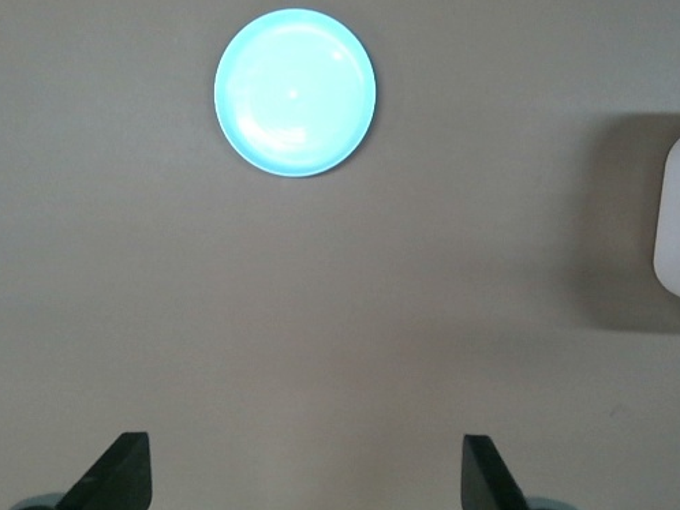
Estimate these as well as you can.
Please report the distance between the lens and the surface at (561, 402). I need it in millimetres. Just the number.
658
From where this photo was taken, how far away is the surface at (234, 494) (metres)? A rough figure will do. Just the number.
0.70
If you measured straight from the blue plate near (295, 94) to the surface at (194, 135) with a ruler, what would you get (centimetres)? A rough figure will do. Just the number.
13
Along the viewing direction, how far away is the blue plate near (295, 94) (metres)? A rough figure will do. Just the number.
0.62
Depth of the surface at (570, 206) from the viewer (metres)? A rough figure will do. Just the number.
0.63
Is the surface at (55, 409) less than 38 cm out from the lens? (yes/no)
no
